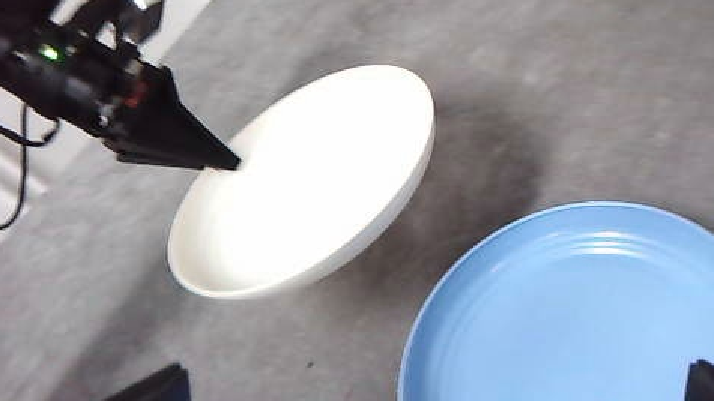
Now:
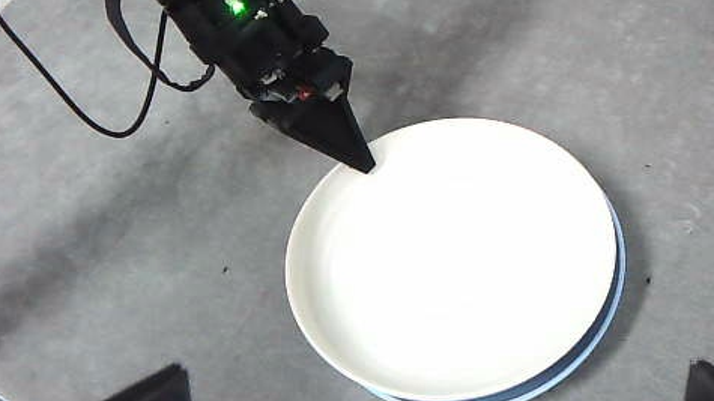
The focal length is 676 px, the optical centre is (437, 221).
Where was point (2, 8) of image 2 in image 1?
hidden
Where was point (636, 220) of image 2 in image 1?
out of view
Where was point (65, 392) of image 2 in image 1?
out of view
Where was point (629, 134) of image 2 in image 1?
out of view
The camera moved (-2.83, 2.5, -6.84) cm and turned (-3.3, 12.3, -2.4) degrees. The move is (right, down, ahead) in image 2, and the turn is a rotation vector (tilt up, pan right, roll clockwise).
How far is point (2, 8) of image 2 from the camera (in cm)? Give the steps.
Same point in image 1: hidden, so can't triangulate
Estimated depth ≈ 75.9 cm
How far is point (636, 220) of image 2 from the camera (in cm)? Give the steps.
Same point in image 1: out of view, so can't triangulate
Estimated depth ≈ 44.3 cm
